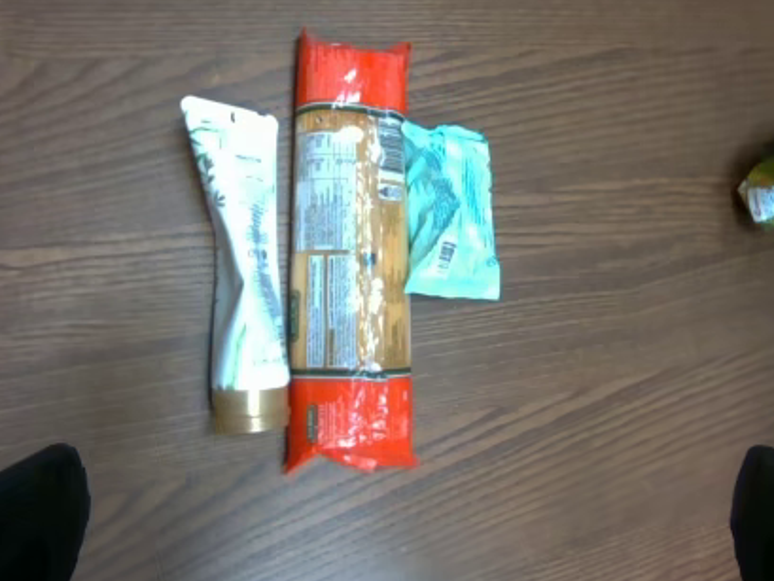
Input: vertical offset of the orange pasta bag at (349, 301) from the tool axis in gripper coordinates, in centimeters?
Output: down 12.9
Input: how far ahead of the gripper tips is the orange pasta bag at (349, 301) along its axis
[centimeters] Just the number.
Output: 28.2
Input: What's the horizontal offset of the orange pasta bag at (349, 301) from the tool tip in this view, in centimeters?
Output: left 3.3
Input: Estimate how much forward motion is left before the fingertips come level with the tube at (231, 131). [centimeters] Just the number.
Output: 32.3
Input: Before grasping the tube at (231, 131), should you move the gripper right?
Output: nope
